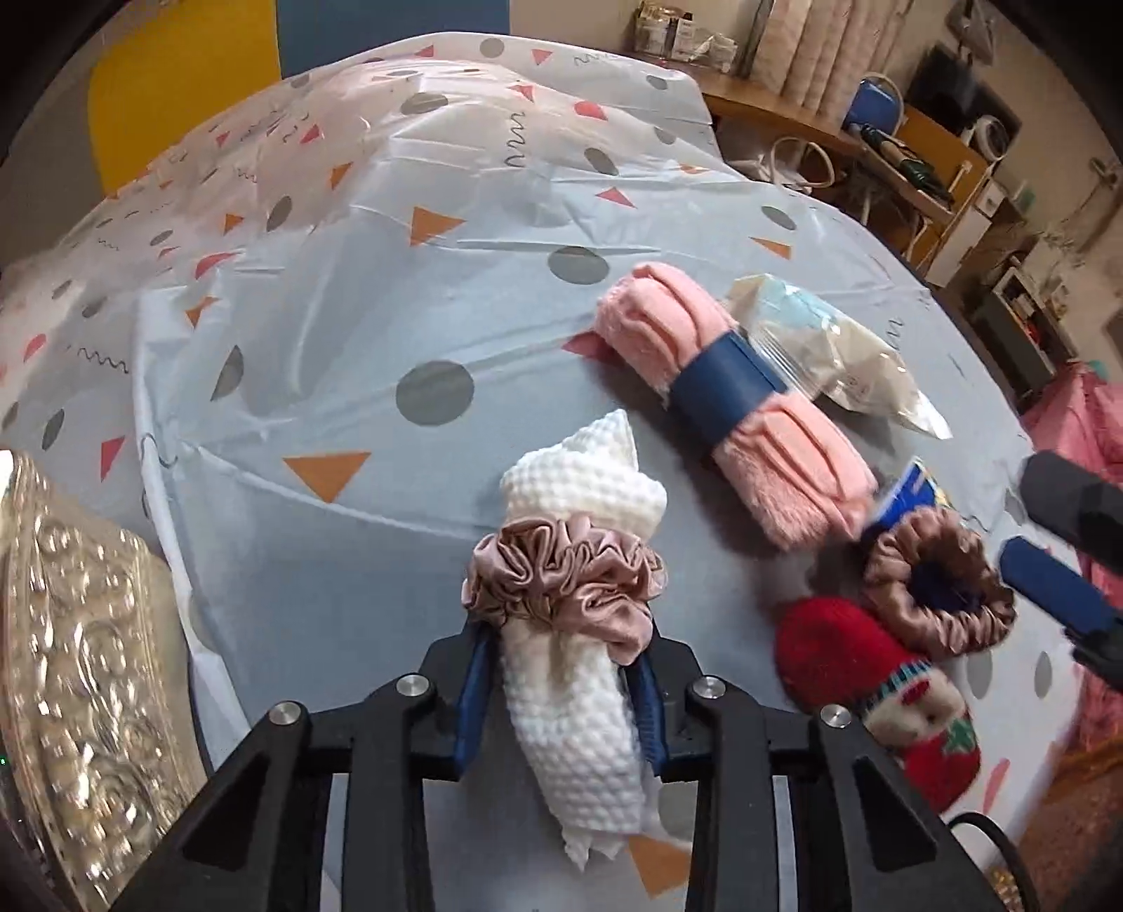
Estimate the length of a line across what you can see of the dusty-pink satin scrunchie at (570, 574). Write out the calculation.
Real size ≈ 4.1 cm
Opposite edges: (474, 549), (646, 603)
Size in pixels = sqrt((646 - 474)^2 + (603 - 549)^2) = 180 px
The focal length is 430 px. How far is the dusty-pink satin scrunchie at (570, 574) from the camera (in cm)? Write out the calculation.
Depth = focal length * real size / size in pixels = 430 * 4.1 / 180 = 9.8 cm
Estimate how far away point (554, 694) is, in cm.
9.1
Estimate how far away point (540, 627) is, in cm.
9.6
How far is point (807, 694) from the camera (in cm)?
11.6
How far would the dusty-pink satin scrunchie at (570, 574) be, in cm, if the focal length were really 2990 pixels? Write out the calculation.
Depth = focal length * real size / size in pixels = 2990 * 4.1 / 180 = 68.1 cm
